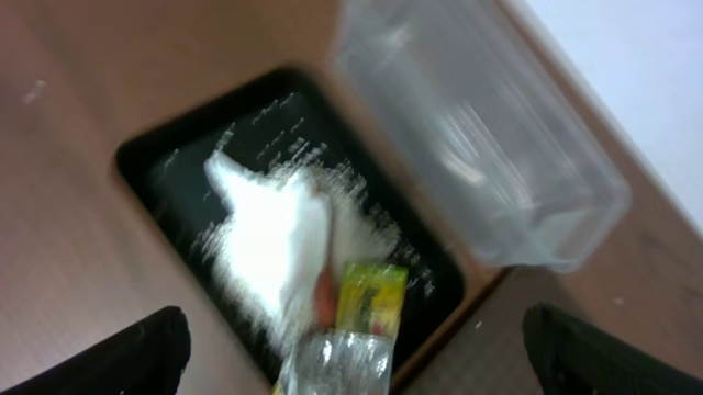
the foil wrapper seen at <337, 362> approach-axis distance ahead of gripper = 12.0 centimeters
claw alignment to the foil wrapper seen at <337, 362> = 1.2 centimeters left, 16.2 centimeters down
